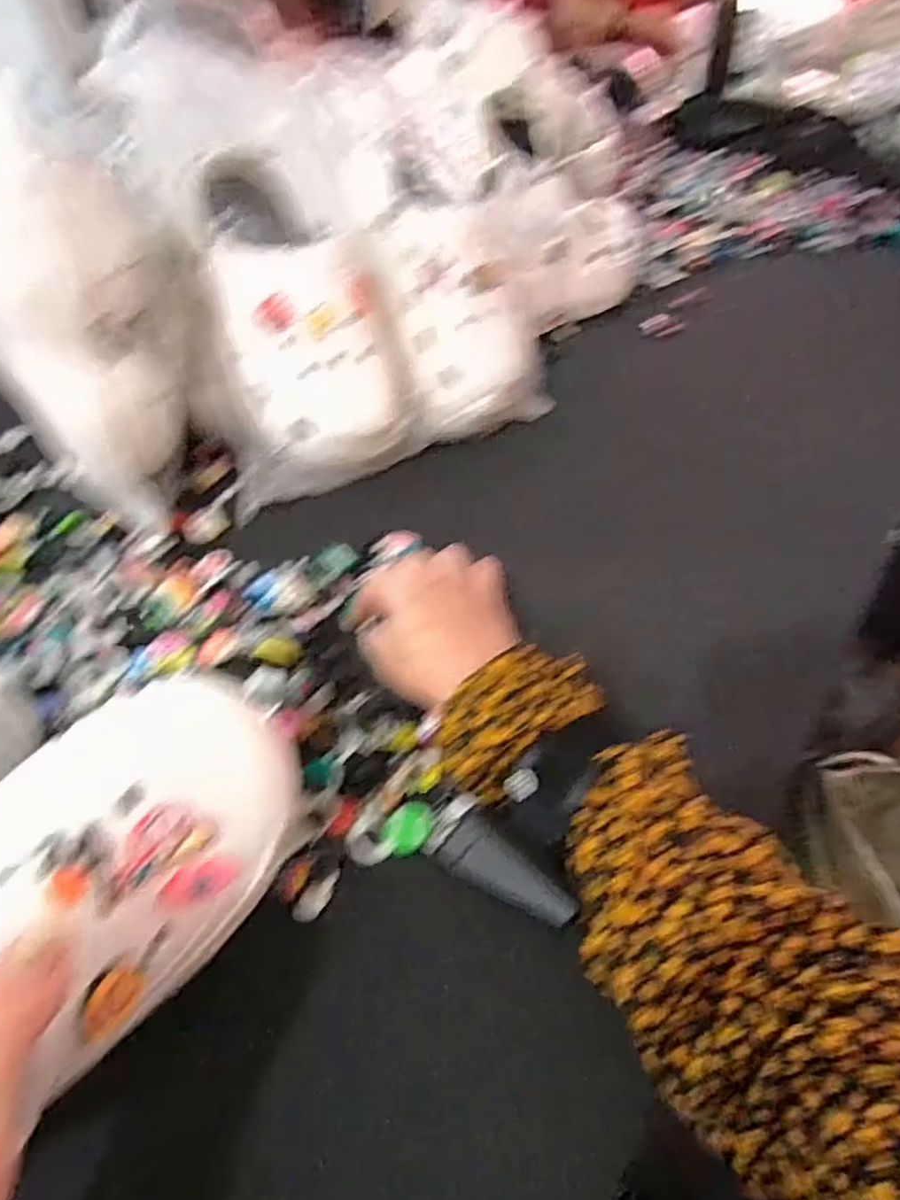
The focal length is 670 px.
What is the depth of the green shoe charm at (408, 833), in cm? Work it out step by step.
Endpoints: (409, 801), (409, 856)
Real size ≈ 2.9 cm
Size in pixels = 856 - 801 = 55 px
Depth = focal length · real size / size in pixels = 670 · 2.9 / 55 = 35.3 cm
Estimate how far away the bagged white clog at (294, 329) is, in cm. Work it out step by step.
Endpoints: (245, 151), (323, 493)
Real size ≈ 26.7 cm
Size in pixels = √((323 - 245)² + (493 - 151)²) = 351 px
Depth = focal length · real size / size in pixels = 670 · 26.7 / 351 = 51.0 cm
